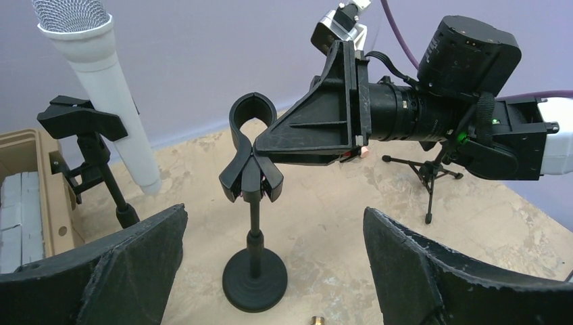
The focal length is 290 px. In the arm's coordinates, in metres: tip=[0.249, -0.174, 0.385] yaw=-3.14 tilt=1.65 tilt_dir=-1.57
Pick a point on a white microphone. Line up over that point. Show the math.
White microphone: at (76, 22)
Where the gripper would land: below the picture
Offset right in the picture ≈ -0.152 m
Offset up in the picture ≈ 0.134 m
Picture right, in the arm's axes = (cos(yaw), sin(yaw)) = (cos(-3.14), sin(-3.14)) = (-1.000, -0.002)
Picture up, in the arm's axes = (-sin(yaw), cos(yaw)) = (0.002, -1.000)
Move = offset right · picture right + offset up · picture up = -0.152 · (-1.000, -0.002) + 0.134 · (0.002, -1.000) = (0.152, -0.134) m
Target = tip + move = (0.249, -0.174) + (0.152, -0.134) = (0.401, -0.308) m
Length of the move = √(0.152² + (-0.134)²) = 0.203 m
Lined up before the move (within 0.02 m)? 0.203 ≥ 0.02, so no
